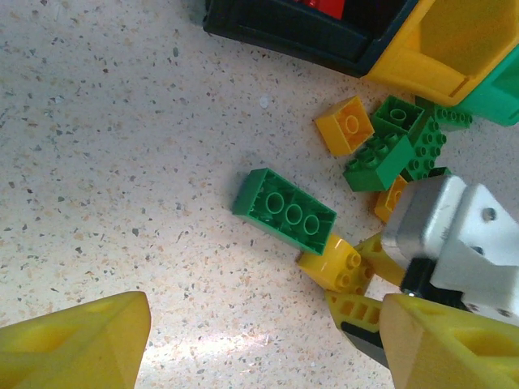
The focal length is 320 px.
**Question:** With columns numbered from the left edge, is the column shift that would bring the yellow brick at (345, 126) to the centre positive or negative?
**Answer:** negative

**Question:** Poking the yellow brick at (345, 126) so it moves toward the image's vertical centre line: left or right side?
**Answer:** right

